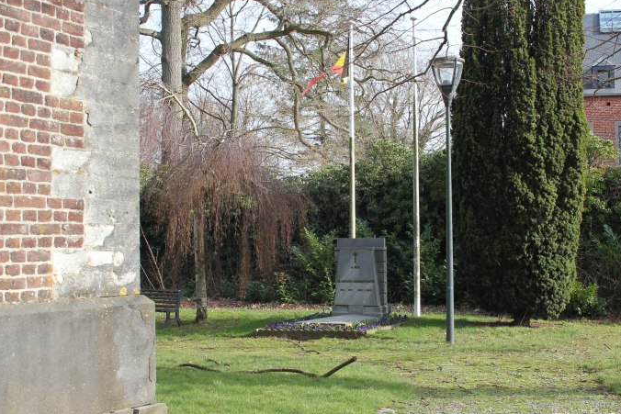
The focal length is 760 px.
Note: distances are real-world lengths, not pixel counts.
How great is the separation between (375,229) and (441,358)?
845cm

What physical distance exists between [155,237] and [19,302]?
1681 centimetres

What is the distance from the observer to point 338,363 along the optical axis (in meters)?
10.00

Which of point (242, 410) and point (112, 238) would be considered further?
point (242, 410)

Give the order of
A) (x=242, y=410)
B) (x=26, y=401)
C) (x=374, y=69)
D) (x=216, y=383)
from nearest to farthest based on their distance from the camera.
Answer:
(x=26, y=401) → (x=242, y=410) → (x=216, y=383) → (x=374, y=69)

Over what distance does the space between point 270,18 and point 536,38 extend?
8079 millimetres

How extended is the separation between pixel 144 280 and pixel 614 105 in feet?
72.6

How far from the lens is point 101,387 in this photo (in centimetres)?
472

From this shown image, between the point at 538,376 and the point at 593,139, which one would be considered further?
the point at 593,139

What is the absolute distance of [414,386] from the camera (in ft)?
27.8

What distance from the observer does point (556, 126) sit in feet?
44.7

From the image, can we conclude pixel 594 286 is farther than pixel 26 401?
Yes

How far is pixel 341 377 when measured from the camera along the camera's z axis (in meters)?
8.62

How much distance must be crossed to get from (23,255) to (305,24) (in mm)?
14916

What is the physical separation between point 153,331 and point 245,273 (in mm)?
13419

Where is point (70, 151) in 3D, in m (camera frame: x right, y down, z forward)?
(-1.46, -0.34, 4.75)

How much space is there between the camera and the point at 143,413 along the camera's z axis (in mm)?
4919

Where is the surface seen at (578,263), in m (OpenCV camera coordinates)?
(5.73, 1.22, 16.05)

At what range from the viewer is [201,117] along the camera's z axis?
23.2 metres

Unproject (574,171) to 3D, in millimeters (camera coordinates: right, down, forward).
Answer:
(4826, -657, 13734)

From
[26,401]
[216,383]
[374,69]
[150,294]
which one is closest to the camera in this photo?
[26,401]

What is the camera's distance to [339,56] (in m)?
17.6

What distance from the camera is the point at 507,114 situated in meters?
13.8
